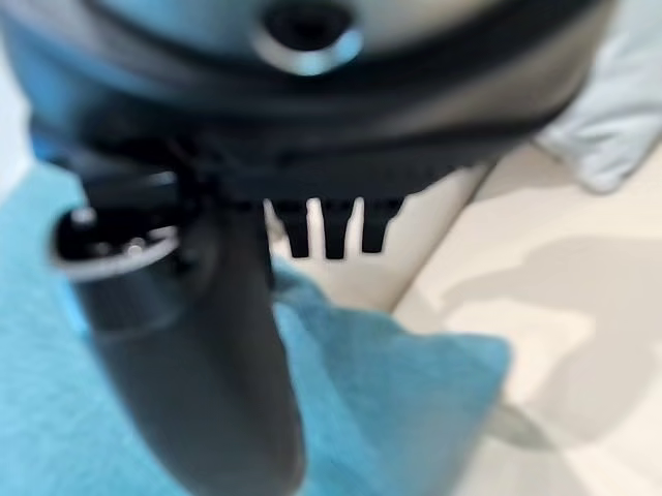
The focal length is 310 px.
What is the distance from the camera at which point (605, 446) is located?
0.595 ft

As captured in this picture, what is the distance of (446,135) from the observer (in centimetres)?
5.8

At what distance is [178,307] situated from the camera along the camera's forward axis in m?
0.060

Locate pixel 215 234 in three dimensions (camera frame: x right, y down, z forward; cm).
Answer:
(-2.4, -0.5, 6.4)

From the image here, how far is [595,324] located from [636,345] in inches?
1.02

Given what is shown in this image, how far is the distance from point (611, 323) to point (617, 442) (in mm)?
76

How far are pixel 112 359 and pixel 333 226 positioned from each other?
0.070m

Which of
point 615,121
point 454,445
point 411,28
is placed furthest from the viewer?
point 615,121

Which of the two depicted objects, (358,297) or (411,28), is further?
(358,297)

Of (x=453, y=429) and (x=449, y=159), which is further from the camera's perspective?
(x=453, y=429)

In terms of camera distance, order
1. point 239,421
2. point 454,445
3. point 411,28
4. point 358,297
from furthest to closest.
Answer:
point 358,297 → point 454,445 → point 239,421 → point 411,28

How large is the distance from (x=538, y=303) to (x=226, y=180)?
0.281 m

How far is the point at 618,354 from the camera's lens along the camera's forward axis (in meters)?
0.201

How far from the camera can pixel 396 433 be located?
157 mm

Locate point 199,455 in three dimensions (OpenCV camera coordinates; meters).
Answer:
(-0.036, 0.054, 0.085)

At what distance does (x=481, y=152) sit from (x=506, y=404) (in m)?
0.237

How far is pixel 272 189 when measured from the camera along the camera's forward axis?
2.58 inches

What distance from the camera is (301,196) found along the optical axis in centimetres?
6.9

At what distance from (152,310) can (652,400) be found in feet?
0.852

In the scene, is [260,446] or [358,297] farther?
[358,297]

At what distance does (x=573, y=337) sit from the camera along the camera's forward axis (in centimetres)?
22.5

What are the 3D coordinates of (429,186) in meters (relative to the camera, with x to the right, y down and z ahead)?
(0.023, -0.017, 0.072)

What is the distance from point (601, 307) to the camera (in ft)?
0.730
